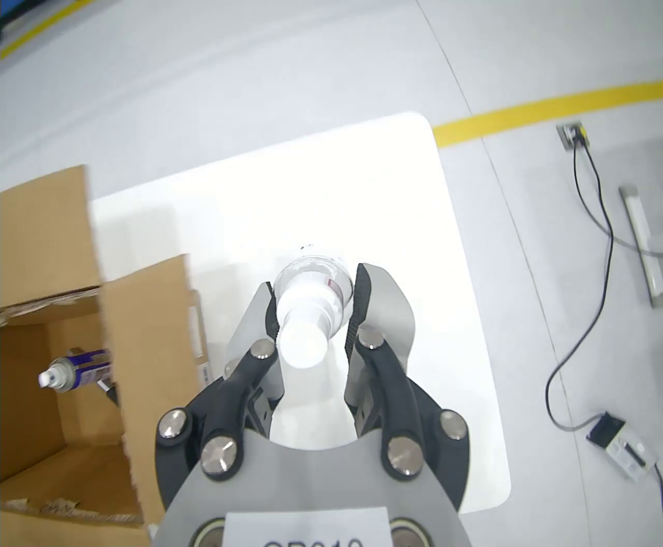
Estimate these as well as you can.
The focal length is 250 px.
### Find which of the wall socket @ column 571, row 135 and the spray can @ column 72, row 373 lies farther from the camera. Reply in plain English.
In this photo, of the wall socket @ column 571, row 135 and the spray can @ column 72, row 373, the more distant one is the wall socket.

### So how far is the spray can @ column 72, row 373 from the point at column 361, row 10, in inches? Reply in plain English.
The direct distance between the spray can @ column 72, row 373 and the point at column 361, row 10 works out to 62.9 in.

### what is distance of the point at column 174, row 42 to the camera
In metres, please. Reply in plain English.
The distance from the camera to the point at column 174, row 42 is 1.119 m.

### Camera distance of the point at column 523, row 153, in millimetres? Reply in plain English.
The depth of the point at column 523, row 153 is 929 mm.

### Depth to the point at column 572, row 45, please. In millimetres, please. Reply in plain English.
The distance from the camera to the point at column 572, row 45 is 956 mm.

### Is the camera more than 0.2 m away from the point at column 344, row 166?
yes

